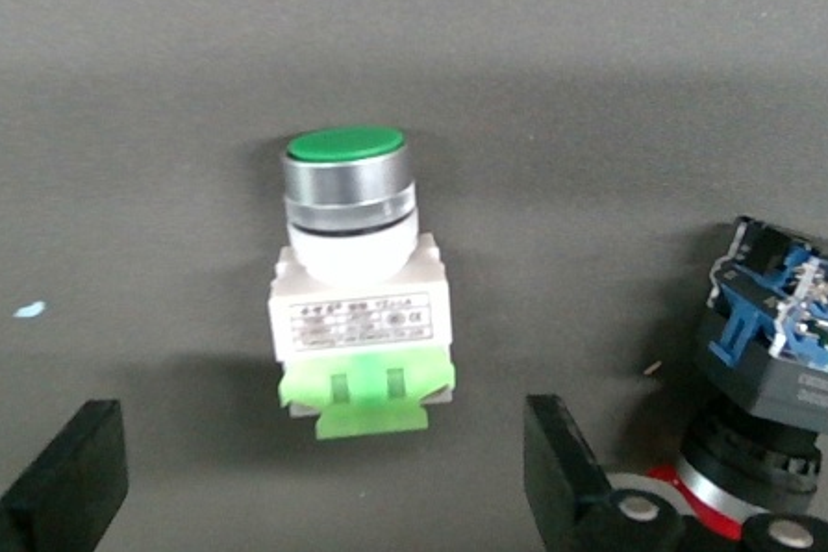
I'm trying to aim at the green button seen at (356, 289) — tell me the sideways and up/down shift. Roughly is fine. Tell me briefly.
Approximately 0.01 meters right and 0.04 meters up.
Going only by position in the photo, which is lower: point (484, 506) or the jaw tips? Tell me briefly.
Point (484, 506) is lower in the photo.
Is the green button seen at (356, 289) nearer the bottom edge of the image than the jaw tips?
No.
